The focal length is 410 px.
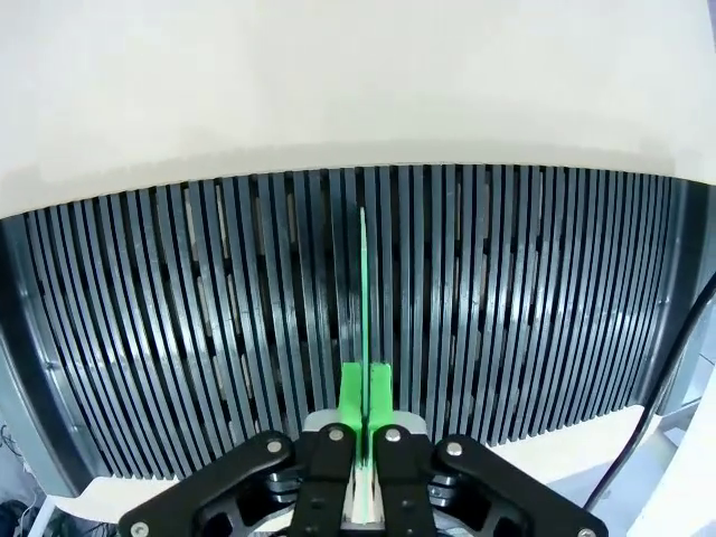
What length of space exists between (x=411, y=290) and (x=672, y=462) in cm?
50.9

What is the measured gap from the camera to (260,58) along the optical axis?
171mm

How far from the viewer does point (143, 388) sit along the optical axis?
195 millimetres

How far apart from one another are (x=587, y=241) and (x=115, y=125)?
0.872 ft

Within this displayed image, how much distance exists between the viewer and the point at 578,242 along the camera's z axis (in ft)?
0.667

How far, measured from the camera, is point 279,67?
174mm

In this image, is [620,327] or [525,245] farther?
[620,327]

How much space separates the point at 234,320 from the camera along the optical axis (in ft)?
0.638

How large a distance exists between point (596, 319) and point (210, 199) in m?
0.233

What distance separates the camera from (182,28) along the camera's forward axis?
0.159 m

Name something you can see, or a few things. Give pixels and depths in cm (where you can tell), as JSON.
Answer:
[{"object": "rack", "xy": [169, 314], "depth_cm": 18.4}, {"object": "BCB", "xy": [364, 281]}]

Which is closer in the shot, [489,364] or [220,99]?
[220,99]

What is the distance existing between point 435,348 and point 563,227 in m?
0.099

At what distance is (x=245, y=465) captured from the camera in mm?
90

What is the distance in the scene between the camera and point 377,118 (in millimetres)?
189

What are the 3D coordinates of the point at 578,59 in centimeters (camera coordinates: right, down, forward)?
(13.4, -13.3, 18.9)

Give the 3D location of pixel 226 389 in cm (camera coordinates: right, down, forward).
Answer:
(-7.0, 5.9, 20.3)
